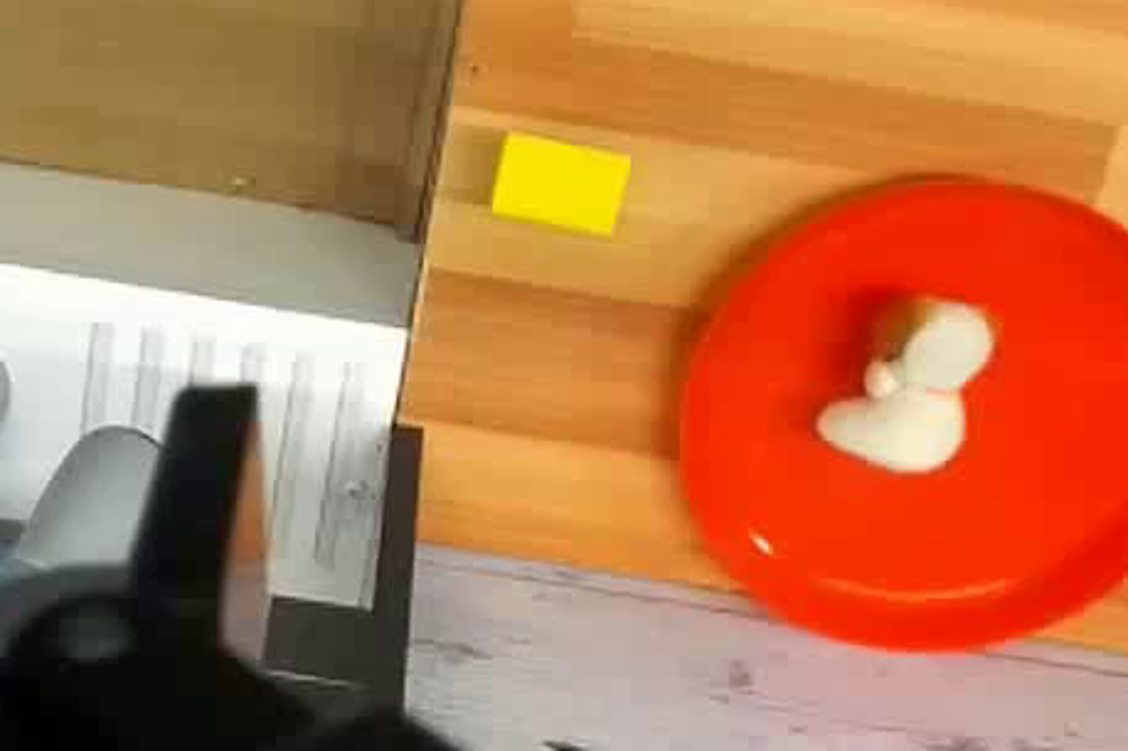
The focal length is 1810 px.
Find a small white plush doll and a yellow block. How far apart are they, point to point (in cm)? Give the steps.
Small white plush doll: at (897, 424), depth ≈ 63.7 cm
Yellow block: at (557, 178), depth ≈ 62.2 cm
Offset across the image ≈ 14.8 cm
Depth offset = 63.7 - 62.2 = 1.5 cm
Total distance = √(offset across the image² + depth offset²) = √(14.8² + 1.5²) = 14.9 cm
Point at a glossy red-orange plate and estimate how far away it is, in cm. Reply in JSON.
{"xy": [939, 560], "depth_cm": 67.0}
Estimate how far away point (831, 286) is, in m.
0.636
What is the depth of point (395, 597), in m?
0.616
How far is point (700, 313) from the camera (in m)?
0.648
